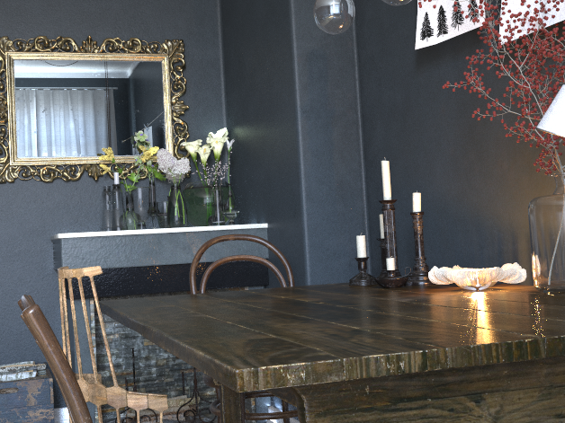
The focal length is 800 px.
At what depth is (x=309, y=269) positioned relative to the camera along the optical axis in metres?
3.43

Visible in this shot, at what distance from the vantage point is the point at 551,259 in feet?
6.18

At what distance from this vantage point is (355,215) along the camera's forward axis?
11.5ft

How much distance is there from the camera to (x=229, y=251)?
3.82 meters

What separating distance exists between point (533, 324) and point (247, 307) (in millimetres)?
816

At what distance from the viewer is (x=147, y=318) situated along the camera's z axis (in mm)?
1858

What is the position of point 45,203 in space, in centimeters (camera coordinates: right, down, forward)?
(-124, -4, 413)

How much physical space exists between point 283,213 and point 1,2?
1.90 metres

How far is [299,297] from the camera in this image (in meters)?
2.26

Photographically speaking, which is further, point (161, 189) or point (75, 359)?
point (161, 189)

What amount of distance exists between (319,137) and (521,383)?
7.13 ft

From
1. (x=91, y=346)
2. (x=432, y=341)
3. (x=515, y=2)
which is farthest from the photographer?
(x=515, y=2)

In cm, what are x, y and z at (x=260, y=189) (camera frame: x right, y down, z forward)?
(-11, -11, 396)

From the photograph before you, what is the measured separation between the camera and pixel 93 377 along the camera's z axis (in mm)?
2255

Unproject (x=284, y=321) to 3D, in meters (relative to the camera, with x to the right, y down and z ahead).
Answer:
(0.00, 0.22, 1.63)

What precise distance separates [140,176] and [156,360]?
99cm

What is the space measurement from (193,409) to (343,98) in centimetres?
171

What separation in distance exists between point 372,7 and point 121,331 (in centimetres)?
210

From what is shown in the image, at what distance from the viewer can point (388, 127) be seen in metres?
3.31

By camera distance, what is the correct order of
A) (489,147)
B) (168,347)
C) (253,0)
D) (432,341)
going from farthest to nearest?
1. (253,0)
2. (489,147)
3. (168,347)
4. (432,341)

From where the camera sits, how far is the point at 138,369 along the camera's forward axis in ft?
13.8

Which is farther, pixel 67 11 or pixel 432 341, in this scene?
pixel 67 11

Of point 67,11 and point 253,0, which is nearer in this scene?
point 253,0
